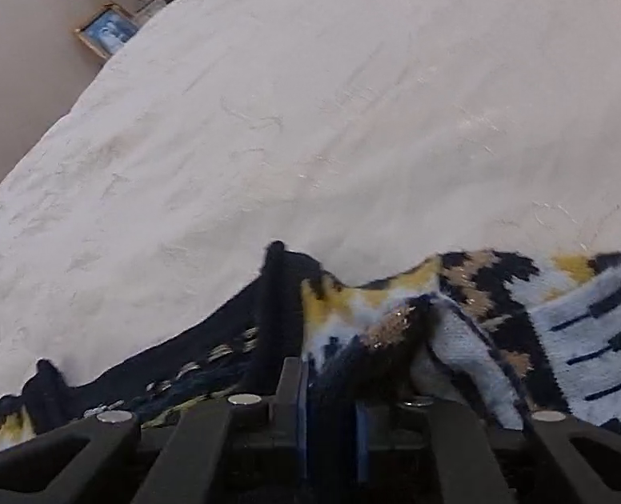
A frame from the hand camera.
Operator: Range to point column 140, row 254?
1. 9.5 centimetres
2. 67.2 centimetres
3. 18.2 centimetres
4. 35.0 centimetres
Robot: 4.
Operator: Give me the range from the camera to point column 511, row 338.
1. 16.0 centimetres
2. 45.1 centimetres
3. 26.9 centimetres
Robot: 1.
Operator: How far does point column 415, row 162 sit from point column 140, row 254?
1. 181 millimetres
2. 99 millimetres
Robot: 1.
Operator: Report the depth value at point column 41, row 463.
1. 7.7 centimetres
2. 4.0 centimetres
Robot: 1.
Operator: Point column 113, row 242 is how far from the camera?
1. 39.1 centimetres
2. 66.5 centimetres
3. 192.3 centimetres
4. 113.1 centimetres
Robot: 1.
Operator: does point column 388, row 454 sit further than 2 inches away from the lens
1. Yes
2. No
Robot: 1.
